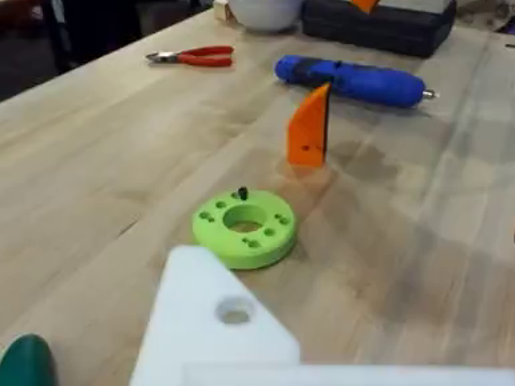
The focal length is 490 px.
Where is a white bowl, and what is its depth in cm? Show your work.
Position in the image: (266, 2)
Opposite edges: (229, 4), (301, 4)
Size in the image = 301 - 229 = 72 px
Actual size ≈ 12.3 cm
Distance from the camera = focal length · actual size / size in the image = 490 · 12.3 / 72 = 83.7 cm
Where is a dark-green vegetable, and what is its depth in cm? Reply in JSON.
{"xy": [24, 382], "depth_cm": 28.0}
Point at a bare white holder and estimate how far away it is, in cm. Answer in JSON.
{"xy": [212, 335], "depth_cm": 12.7}
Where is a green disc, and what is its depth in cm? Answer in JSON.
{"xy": [244, 226], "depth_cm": 43.4}
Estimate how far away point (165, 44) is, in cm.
81.7
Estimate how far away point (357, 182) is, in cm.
50.1
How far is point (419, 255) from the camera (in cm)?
41.5
